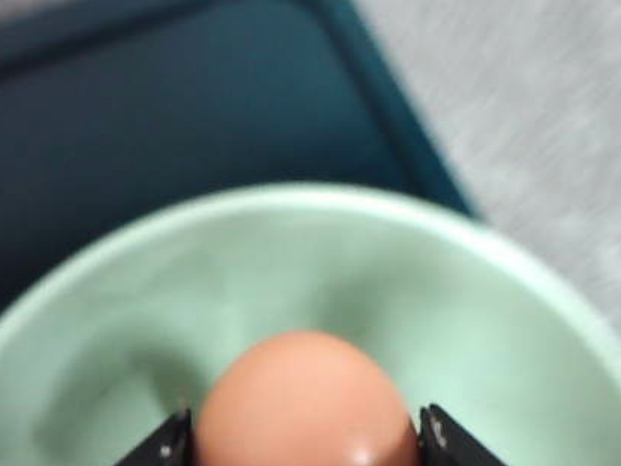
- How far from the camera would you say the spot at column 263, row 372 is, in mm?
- Roughly 112 mm from the viewpoint.
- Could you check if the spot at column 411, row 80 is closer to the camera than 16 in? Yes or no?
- Yes.
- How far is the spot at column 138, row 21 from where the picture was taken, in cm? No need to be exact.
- 19 cm from the camera.
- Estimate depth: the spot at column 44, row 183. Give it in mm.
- It's about 174 mm away.
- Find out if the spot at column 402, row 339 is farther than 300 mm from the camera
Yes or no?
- No.
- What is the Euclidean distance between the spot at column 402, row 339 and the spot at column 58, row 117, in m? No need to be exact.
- My estimate is 0.10 m.
